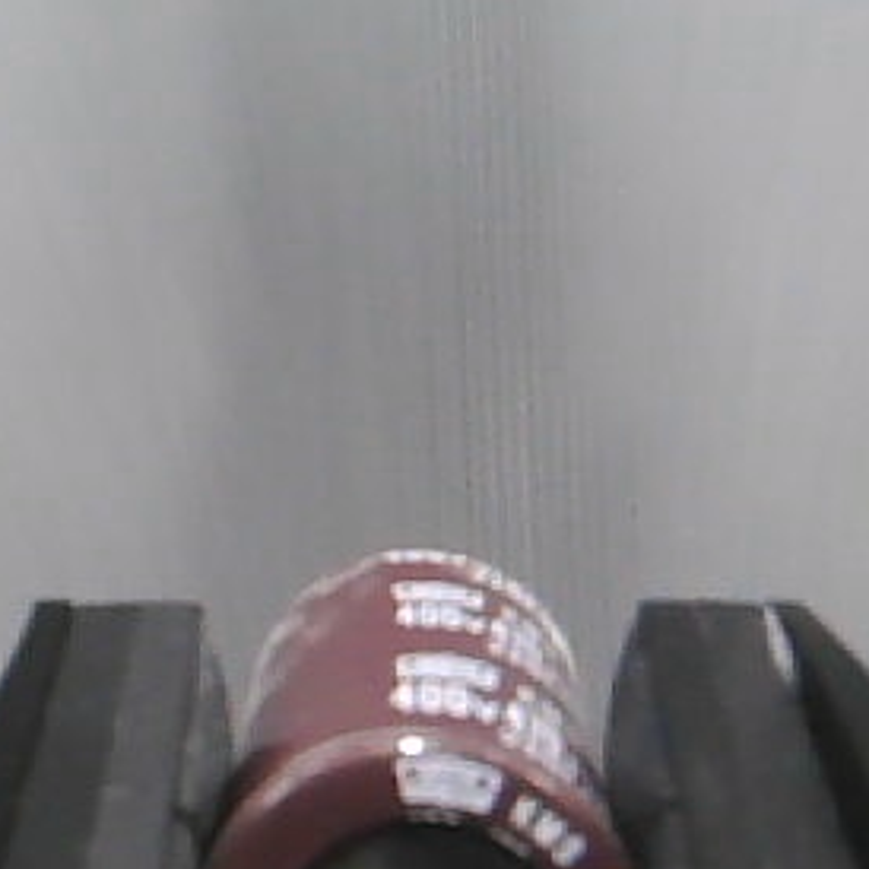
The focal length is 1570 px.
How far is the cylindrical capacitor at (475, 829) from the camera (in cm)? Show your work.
Actual size ~ 2.4 cm
Opposite edges: (223, 829), (613, 829)
Size in pixels = 613 - 223 = 390 px
Distance = focal length * actual size / size in pixels = 1570 * 2.4 / 390 = 9.7 cm
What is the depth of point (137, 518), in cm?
22.1
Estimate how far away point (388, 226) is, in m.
0.230
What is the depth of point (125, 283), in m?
0.228
